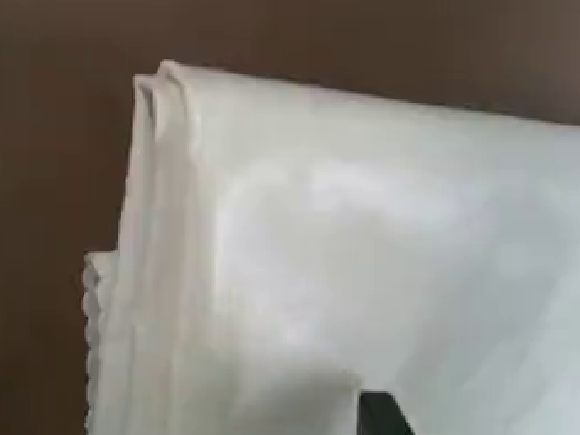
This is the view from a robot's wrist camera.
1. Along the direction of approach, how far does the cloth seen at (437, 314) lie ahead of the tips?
That'd be 1.4 centimetres.
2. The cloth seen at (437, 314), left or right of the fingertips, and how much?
Around 6.7 centimetres right.
